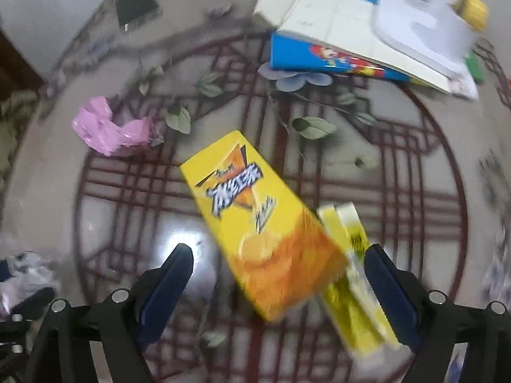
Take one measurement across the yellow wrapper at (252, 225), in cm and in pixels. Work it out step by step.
True span ≈ 5.6 cm
Edge pixels: (221, 249), (295, 195)
Apparent span = sqrt((295 - 221)^2 + (249 - 195)^2) = 92 px
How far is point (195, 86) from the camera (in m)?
0.242
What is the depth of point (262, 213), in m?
0.148
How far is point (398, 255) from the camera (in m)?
0.197
